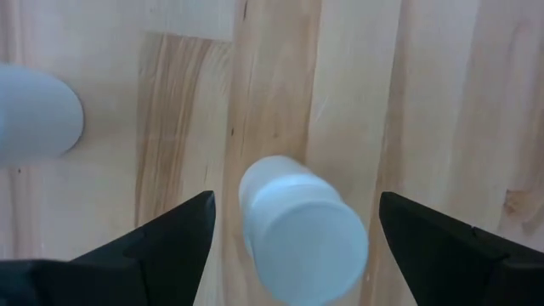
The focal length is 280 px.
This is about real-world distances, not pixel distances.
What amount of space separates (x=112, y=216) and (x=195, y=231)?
0.261 feet

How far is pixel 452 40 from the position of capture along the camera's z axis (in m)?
0.155

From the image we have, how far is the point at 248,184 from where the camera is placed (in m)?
0.131

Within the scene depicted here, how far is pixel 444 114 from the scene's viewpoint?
0.529ft

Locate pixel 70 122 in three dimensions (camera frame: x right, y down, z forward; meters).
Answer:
(-0.090, -0.014, 0.120)

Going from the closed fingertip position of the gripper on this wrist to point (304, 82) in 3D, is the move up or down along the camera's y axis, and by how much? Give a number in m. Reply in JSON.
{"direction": "up", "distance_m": 0.058}

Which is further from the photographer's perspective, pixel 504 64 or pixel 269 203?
pixel 504 64

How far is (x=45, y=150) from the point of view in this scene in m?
0.108

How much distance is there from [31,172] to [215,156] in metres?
0.087

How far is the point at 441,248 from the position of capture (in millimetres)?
73

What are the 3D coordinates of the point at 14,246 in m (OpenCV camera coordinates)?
(-0.127, 0.044, 0.133)

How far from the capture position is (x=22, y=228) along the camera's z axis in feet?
0.436

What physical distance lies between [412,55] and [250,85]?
93 millimetres

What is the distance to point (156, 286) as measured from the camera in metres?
0.064

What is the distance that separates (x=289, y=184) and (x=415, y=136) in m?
0.104

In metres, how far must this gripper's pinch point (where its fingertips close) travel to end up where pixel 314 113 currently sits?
0.058

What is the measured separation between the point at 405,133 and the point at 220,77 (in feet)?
0.354

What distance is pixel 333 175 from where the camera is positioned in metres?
0.155

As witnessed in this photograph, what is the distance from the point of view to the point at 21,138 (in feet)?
0.303

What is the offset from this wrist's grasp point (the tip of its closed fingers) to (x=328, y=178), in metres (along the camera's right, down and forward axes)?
(0.020, -0.007, 0.046)

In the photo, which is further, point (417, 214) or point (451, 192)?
point (451, 192)

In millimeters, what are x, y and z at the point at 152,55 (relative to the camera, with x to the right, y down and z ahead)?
(-58, -48, 131)

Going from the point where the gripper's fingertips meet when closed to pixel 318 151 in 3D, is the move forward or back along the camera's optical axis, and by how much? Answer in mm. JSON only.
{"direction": "forward", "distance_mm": 42}

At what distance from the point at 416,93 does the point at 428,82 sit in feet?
0.034

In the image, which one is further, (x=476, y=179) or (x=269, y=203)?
(x=476, y=179)
